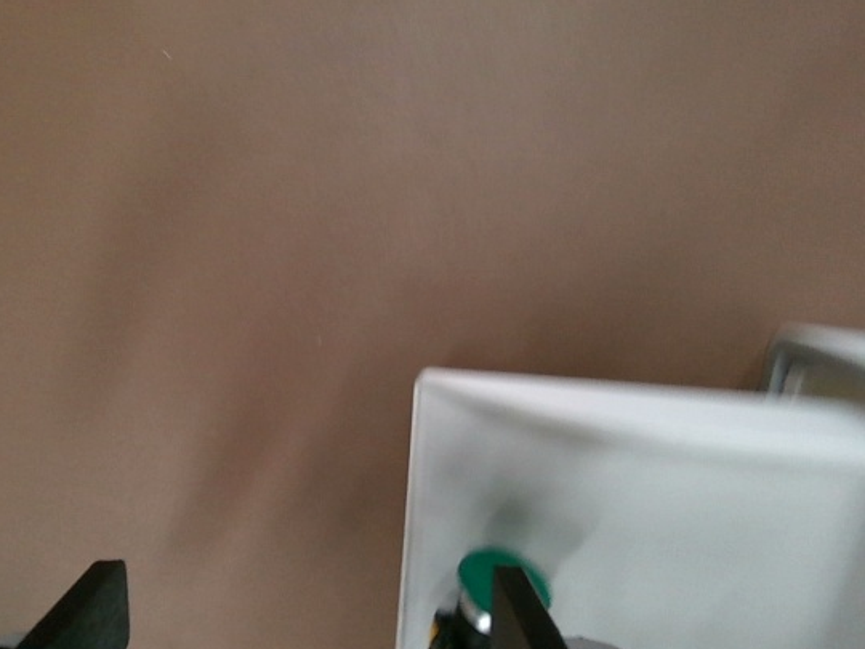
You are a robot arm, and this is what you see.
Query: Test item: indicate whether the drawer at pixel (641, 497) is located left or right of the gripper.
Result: Right
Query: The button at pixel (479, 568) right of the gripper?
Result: Yes
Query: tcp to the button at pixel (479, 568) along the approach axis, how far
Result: Around 0.085 m
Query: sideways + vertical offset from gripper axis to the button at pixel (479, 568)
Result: Right by 0.062 m and down by 0.038 m
